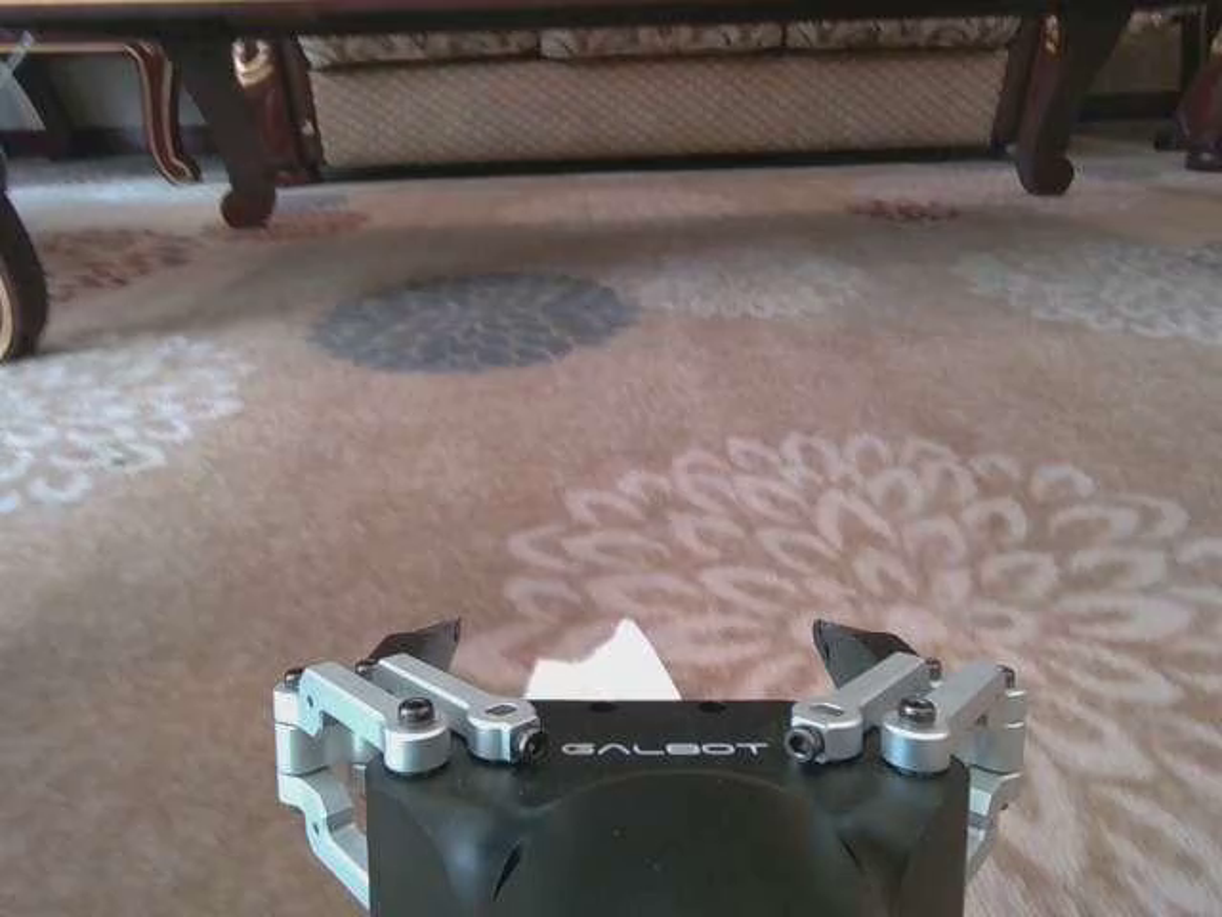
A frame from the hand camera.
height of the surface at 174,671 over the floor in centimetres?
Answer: 0
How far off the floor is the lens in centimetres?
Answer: 26
